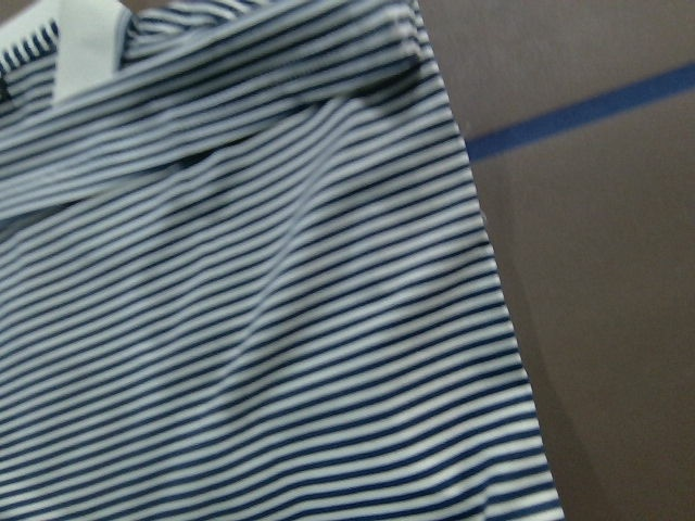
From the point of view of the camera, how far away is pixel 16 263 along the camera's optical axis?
261mm

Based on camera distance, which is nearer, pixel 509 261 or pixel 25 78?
pixel 509 261

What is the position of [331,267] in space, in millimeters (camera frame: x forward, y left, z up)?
(207, 7, -4)

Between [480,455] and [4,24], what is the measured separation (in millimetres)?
323

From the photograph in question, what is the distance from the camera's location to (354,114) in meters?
0.21

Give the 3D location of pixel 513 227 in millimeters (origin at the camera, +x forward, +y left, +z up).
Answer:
(199, -65, 12)

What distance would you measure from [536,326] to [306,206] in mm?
104

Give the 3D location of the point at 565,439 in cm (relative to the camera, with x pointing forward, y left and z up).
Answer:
(19.2, -8.3, -6.9)

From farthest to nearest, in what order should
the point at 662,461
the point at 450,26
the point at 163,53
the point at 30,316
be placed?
the point at 30,316 → the point at 163,53 → the point at 450,26 → the point at 662,461

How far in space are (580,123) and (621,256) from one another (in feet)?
0.18

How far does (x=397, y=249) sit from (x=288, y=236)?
0.05m

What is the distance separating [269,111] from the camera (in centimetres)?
22.2

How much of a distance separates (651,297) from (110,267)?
237mm

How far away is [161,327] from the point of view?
24.1cm

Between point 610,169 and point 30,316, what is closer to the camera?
point 610,169

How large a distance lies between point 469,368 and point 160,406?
0.15 meters

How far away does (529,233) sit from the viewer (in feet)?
0.65

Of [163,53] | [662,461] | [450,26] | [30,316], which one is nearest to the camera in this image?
[662,461]

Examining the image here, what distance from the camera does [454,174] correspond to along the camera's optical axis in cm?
19.7

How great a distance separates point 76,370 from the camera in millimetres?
254

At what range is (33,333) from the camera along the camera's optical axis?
260 millimetres

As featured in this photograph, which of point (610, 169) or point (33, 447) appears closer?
point (610, 169)

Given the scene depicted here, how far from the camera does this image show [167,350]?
0.24m
